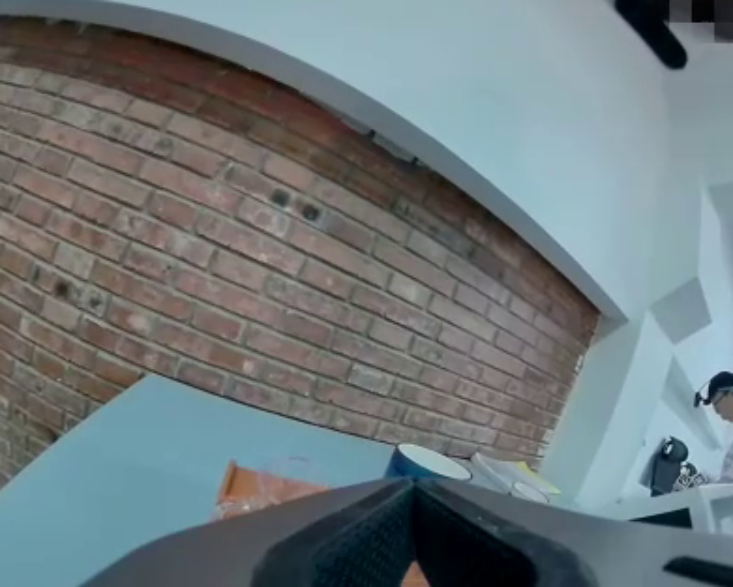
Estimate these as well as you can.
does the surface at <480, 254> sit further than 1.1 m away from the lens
Nope
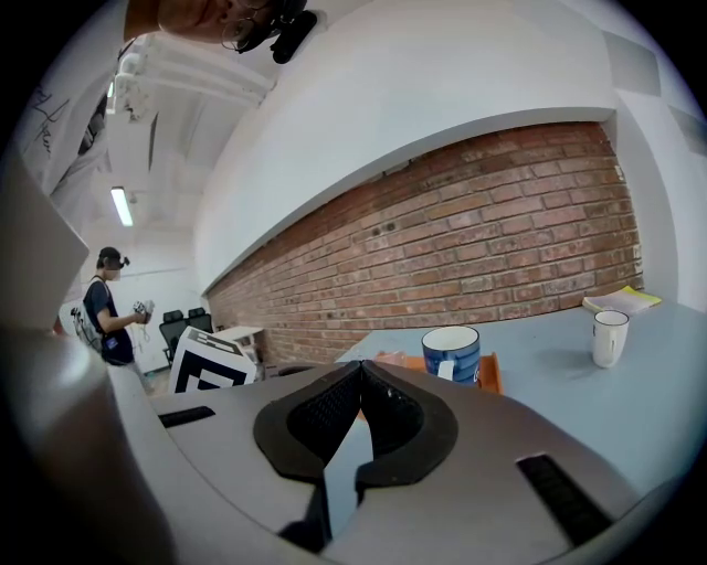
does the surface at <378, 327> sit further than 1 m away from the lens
Nope
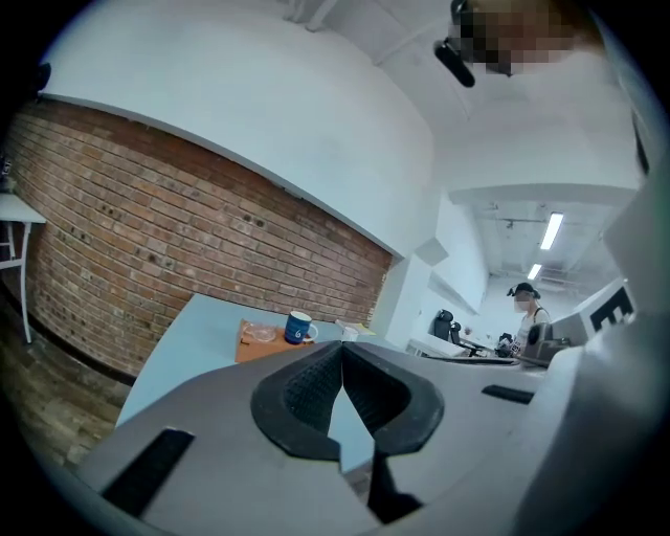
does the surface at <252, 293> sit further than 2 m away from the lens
Nope
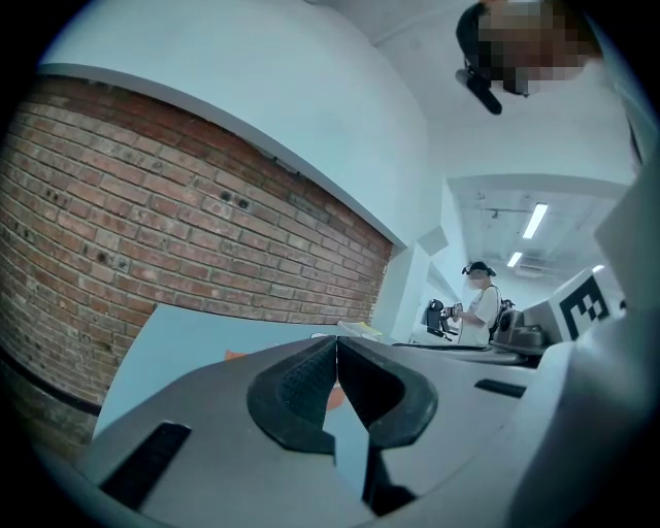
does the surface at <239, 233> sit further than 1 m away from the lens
Nope
